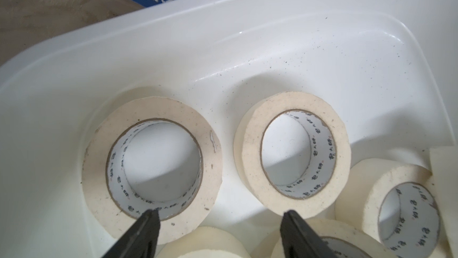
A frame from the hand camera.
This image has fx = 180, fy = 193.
**With x increasing toward the image's left edge, which of the cream masking-tape roll at (x=208, y=252) or the art tape roll at (x=116, y=205) has the smaller x?**
The cream masking-tape roll

**If a caption for this image read 'the cream masking-tape roll at (x=208, y=252) is on the right, the art tape roll at (x=116, y=205) is on the left', would the caption contain an error?**
No

**With scissors working up from the picture's bottom, which of the cream masking-tape roll at (x=208, y=252) or the art tape roll at (x=116, y=205) do they reach first?**
The cream masking-tape roll

